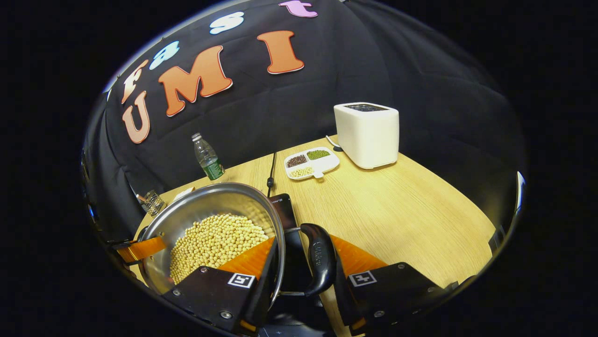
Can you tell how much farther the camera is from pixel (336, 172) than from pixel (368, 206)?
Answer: 13.0 centimeters
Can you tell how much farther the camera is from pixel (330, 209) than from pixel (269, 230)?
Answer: 10.8 centimeters
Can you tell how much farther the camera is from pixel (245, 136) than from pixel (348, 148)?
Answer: 23.9 centimeters
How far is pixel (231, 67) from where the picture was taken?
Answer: 45.6 centimeters
